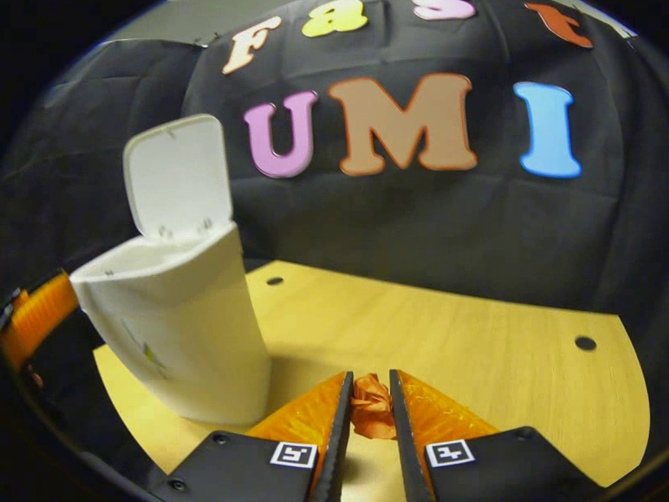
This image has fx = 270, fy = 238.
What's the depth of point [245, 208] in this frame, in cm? ~96.1 centimeters.
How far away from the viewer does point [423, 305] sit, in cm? ~57.1 centimeters.
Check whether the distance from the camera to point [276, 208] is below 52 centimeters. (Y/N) N.
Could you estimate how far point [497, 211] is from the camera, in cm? ~55.2 centimeters.
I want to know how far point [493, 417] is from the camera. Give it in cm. ~24.6 centimeters.
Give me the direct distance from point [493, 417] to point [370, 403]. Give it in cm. ~29.1 centimeters.
